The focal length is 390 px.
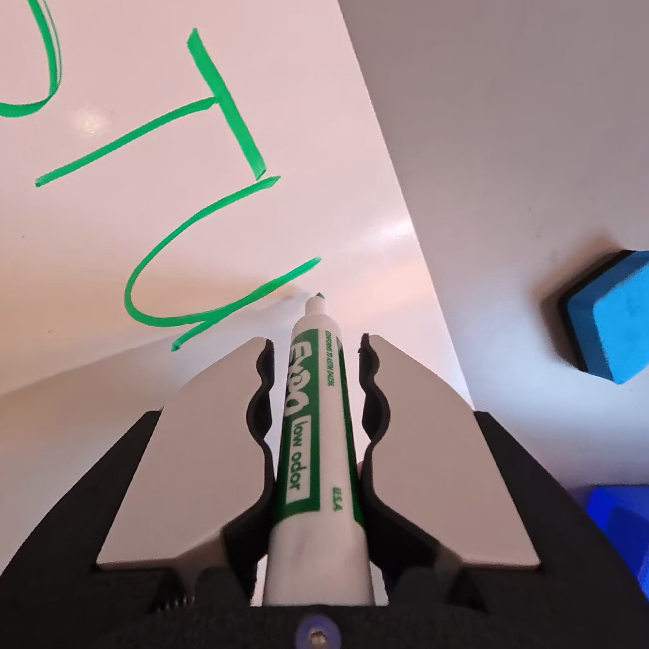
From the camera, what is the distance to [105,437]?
0.499 ft

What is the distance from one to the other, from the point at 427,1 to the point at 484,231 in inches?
3.46

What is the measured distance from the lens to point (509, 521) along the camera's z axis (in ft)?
0.21

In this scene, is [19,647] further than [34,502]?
No

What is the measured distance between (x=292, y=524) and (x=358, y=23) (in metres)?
0.17

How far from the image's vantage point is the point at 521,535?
0.06 m

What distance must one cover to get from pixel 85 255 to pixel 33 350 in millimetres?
40

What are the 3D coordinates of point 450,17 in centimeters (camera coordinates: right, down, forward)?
(4.8, -11.4, 16.3)

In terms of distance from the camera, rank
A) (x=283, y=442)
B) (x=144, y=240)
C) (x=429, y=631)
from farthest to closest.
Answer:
(x=144, y=240), (x=283, y=442), (x=429, y=631)

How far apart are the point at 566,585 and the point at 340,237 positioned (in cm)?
13.6

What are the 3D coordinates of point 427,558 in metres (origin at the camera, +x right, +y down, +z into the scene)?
(0.017, 0.040, 0.061)

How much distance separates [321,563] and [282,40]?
163 mm

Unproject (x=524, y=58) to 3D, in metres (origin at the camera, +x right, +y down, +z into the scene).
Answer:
(0.082, -0.106, 0.175)

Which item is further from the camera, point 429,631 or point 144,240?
point 144,240

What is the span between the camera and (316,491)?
68 millimetres

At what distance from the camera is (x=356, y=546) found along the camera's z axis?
62 millimetres

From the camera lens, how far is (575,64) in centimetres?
18.1

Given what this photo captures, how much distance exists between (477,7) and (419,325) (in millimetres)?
123

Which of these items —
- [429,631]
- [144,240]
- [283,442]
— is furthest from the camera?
[144,240]

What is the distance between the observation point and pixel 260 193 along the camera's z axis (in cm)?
15.4

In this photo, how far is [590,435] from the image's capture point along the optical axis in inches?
8.90

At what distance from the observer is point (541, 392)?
21.0cm
